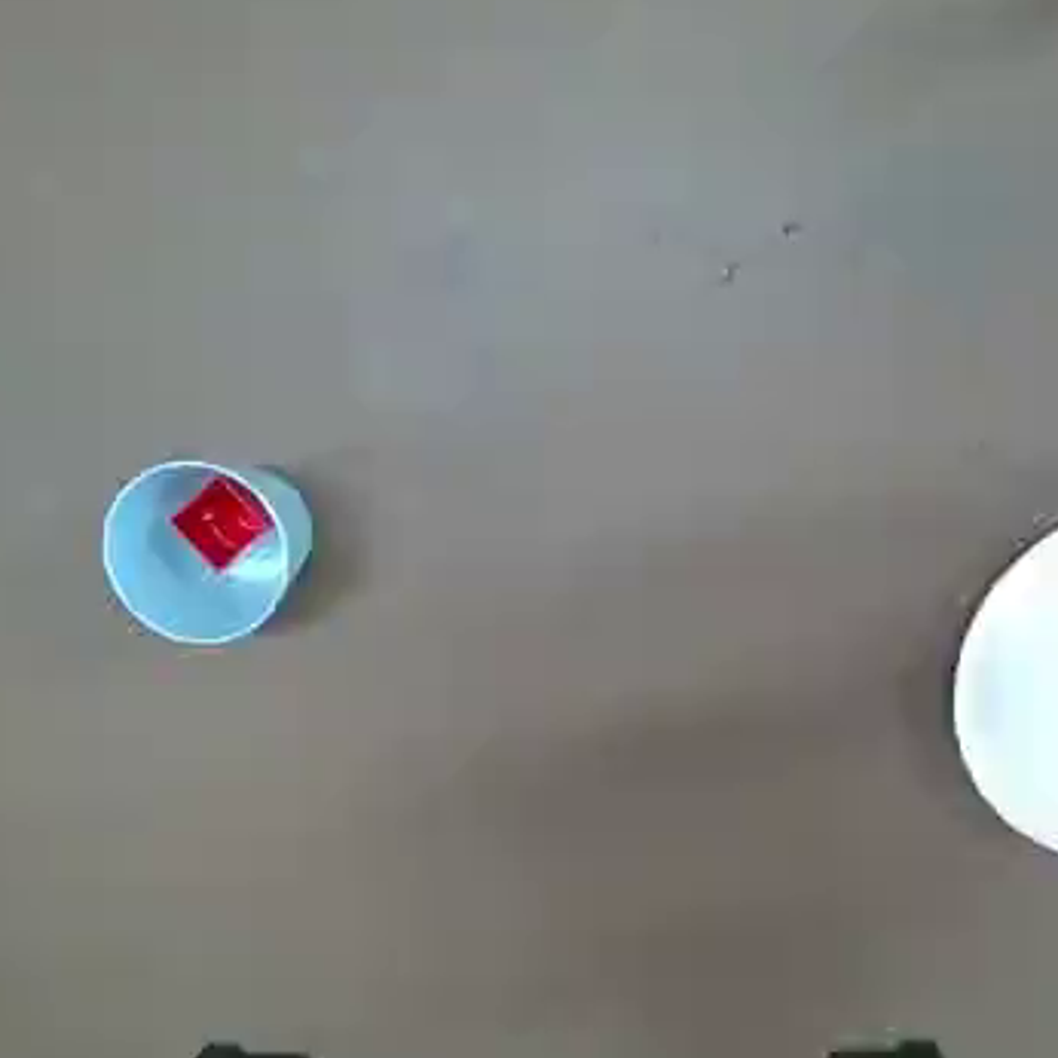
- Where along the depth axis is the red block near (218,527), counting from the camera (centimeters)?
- 51.6cm
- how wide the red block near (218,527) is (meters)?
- 0.036m
